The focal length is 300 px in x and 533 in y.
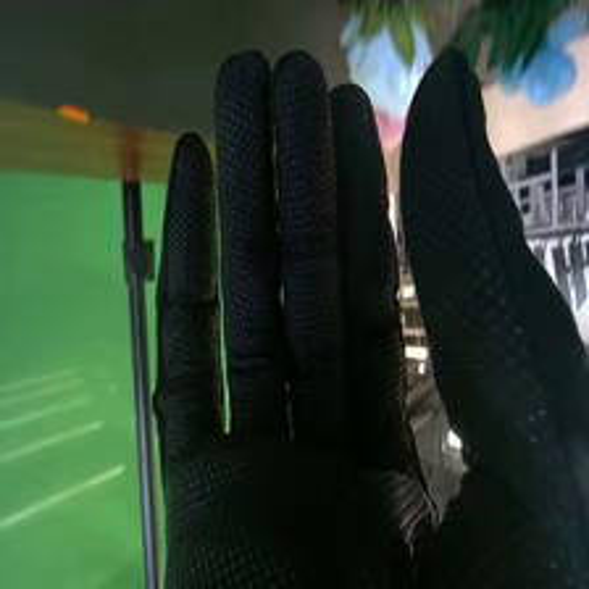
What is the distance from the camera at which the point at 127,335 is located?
112.6 centimetres

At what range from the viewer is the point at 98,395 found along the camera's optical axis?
107.8cm

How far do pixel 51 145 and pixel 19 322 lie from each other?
0.966 m

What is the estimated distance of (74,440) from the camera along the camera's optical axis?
103.7 cm

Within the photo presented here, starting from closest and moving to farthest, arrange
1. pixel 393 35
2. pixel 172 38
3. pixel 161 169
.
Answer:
pixel 393 35, pixel 172 38, pixel 161 169

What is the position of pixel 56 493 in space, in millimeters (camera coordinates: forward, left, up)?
(1008, 825, -386)

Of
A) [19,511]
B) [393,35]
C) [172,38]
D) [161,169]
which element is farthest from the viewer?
[19,511]

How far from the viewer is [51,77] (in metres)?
0.194

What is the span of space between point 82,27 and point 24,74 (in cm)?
5.5

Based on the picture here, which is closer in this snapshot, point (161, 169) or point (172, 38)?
point (172, 38)

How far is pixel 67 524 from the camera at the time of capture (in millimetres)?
1027

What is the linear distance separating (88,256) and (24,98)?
40.01 inches

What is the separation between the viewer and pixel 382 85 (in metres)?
0.146

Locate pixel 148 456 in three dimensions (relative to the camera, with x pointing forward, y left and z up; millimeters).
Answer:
(384, 194, -120)

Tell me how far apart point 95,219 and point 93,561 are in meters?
0.702

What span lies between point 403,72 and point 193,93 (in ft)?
0.527

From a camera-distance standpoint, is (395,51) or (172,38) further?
(172,38)

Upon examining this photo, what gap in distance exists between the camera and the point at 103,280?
1.082 meters

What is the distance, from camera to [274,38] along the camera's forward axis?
196 millimetres

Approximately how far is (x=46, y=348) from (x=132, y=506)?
445 mm

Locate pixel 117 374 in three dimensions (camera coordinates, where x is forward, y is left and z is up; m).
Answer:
(1.110, 0.679, -0.174)

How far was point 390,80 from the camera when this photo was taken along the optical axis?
0.474 feet

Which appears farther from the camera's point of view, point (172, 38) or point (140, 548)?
point (140, 548)
